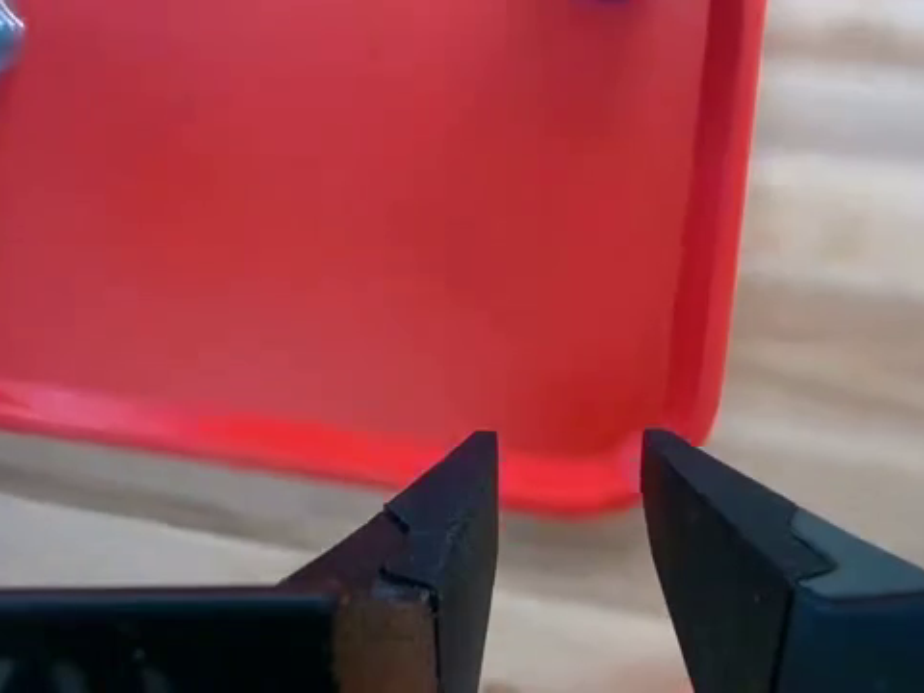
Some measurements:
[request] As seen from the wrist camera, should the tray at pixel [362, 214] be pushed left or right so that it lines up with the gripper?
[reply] right
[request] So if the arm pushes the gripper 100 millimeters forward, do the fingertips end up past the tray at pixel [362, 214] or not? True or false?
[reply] false
